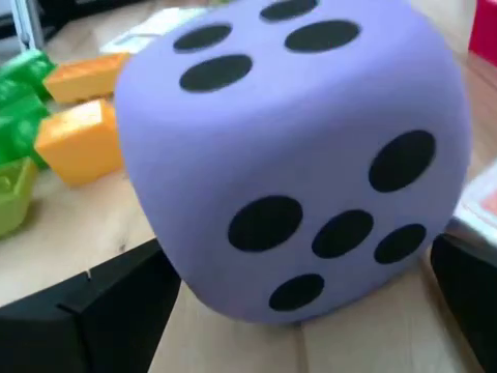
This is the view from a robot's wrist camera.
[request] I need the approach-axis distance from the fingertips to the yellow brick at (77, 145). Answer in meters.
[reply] I'd say 0.082m.
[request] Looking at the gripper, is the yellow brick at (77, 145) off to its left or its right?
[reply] Easy: left.
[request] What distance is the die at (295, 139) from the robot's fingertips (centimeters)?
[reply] About 5.9cm.
